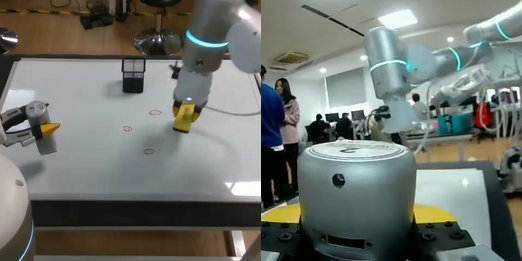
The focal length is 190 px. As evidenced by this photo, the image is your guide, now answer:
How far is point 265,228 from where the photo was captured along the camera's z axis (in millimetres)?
64

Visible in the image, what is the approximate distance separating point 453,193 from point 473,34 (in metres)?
0.60

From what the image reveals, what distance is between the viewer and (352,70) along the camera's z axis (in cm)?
551.4

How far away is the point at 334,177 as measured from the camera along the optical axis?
67 mm

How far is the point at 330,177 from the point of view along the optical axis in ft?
0.22

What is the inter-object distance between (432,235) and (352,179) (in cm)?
4.2

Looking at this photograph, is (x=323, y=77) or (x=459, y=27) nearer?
(x=459, y=27)

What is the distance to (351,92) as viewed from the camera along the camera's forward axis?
559.8 cm

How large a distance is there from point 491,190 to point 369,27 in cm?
356.3

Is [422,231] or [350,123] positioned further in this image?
[350,123]

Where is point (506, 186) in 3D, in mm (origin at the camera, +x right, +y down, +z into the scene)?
(1318, 628, 1818)

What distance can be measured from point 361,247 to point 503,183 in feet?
7.67

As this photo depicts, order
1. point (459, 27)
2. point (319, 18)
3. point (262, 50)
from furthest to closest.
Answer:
1. point (459, 27)
2. point (262, 50)
3. point (319, 18)

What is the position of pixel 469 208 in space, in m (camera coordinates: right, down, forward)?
(0.202, 0.197, 0.428)

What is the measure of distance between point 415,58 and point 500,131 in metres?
4.72

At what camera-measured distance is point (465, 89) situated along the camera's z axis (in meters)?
1.56

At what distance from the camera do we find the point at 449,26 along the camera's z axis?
11.314ft

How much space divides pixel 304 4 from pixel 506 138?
190.25 inches

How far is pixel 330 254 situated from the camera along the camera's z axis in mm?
65

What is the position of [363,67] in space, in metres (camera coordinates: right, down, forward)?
(-0.800, -1.883, 5.432)

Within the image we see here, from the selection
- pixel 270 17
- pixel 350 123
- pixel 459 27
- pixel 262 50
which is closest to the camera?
pixel 270 17

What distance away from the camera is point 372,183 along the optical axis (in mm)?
67

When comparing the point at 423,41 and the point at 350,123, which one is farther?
the point at 350,123
